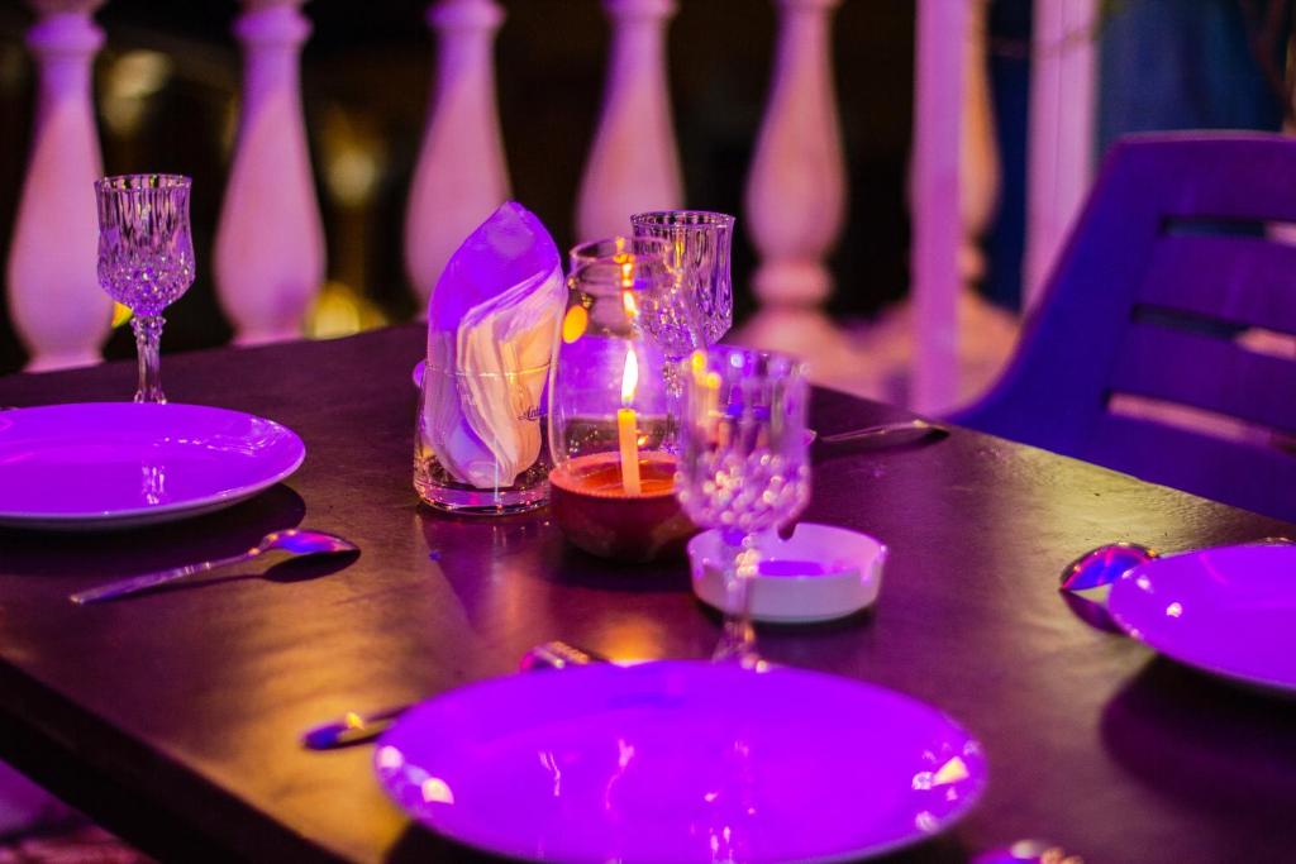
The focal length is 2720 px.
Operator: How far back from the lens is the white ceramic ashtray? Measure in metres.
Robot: 1.45
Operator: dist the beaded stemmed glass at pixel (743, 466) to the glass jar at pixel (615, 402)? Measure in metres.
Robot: 0.27
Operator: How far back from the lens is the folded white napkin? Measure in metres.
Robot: 1.57
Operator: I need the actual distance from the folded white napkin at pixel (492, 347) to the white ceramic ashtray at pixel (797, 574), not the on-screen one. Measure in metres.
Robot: 0.24
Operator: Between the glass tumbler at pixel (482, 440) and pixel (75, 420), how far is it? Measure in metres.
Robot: 0.31
